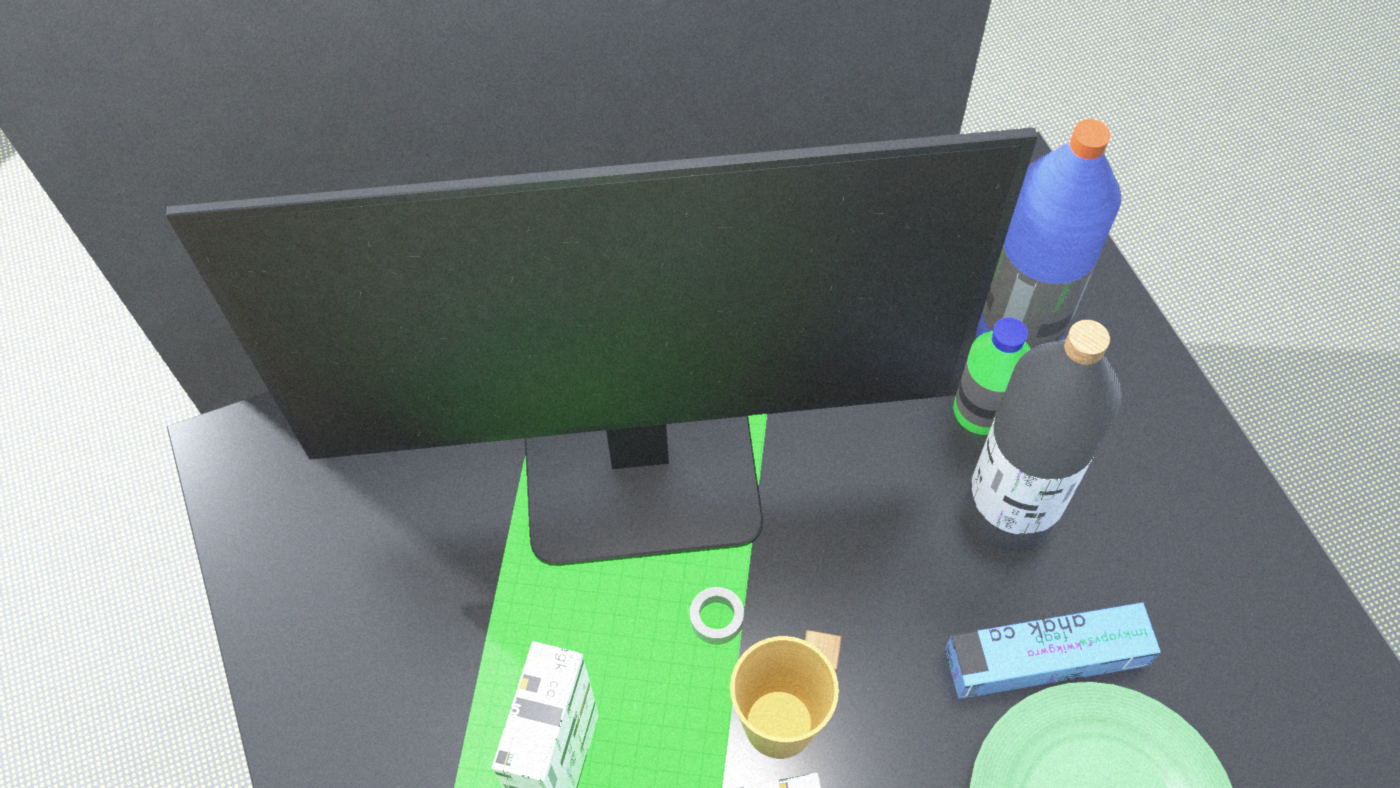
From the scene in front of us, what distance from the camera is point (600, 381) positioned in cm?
113.1

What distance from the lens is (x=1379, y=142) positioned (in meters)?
2.37

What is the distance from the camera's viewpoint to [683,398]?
1.17 metres

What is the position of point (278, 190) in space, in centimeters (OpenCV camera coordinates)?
(-42.0, -20.3, 135.0)

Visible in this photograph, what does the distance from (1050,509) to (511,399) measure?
47.9cm

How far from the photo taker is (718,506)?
4.196ft

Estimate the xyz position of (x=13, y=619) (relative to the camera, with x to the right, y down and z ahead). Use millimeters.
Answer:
(-996, 327, 1964)

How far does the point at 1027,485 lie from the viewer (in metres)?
1.15

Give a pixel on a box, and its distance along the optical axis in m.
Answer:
[548, 722], 1.017 m

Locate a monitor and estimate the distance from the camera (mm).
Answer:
(618, 316), 1047 mm

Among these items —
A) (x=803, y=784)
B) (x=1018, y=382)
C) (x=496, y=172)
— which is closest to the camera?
(x=803, y=784)

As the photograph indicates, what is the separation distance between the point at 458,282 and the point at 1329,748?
0.84m

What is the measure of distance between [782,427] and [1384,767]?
1.995 ft

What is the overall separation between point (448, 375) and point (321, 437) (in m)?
0.15

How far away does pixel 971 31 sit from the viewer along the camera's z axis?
5.150 ft

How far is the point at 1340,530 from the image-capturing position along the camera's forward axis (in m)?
2.01

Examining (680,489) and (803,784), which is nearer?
(803,784)

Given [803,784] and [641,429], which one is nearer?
[803,784]

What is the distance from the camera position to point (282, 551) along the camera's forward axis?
4.184 ft
